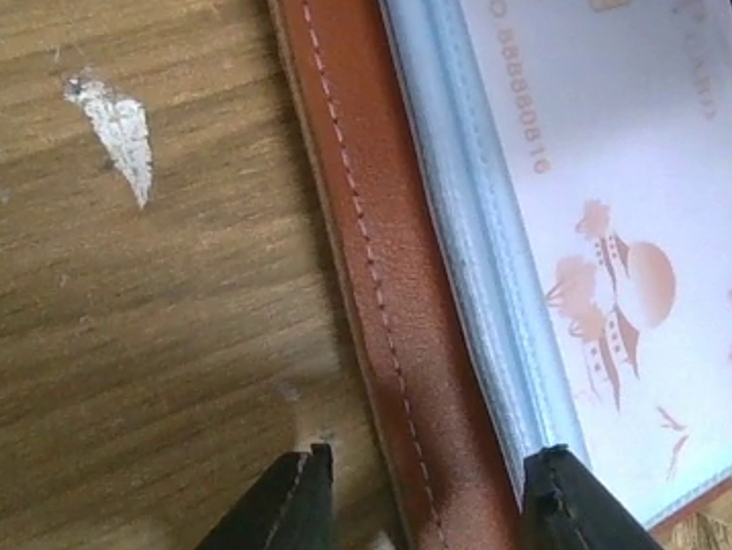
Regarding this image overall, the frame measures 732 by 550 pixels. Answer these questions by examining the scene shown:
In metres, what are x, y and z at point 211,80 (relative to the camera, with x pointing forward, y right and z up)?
(0.096, -0.018, 0.023)

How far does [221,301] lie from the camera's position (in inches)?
3.81

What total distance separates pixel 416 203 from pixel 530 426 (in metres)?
0.033

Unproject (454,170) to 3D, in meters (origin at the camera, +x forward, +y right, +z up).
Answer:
(0.101, 0.011, 0.013)

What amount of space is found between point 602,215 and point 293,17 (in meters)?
0.051

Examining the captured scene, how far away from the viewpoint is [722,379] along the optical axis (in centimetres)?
12.3

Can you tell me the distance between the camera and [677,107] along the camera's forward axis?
119 mm

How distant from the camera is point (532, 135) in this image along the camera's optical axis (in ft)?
0.348

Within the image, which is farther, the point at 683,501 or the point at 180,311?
the point at 683,501

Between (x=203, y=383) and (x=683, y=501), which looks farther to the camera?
(x=683, y=501)

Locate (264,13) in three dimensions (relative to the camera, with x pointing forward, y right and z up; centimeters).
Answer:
(9.9, -1.3, 3.3)

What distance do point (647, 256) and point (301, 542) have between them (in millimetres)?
64

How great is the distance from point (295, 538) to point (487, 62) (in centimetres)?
6.2

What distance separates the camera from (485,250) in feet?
0.337

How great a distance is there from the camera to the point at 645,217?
0.379 ft

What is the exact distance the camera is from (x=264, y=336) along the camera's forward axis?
0.099m

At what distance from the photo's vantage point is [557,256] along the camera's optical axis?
0.108 meters

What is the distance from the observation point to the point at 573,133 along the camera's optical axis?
4.30 inches

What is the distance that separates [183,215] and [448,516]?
51 millimetres

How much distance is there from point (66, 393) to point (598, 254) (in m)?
0.070
